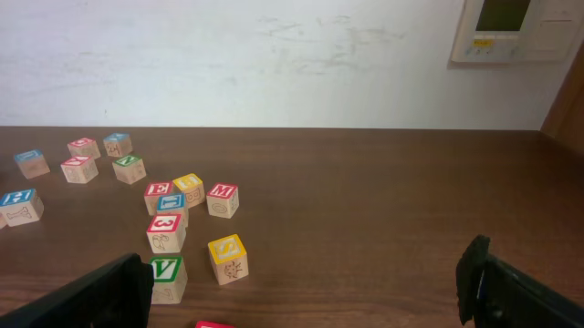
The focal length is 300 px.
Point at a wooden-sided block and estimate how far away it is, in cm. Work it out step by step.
Pixel: (171, 278)
Endpoints: (168, 256), (170, 303)
Span in pixels = sqrt((170 - 168)**2 + (303 - 256)**2) = 47 px
Physical span ~ 4.2 cm
Depth = focal length * physical span / span in pixels = 300 * 4.2 / 47 = 26.8 cm
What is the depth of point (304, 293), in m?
0.28
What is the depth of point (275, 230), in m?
0.35
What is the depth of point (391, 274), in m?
0.30
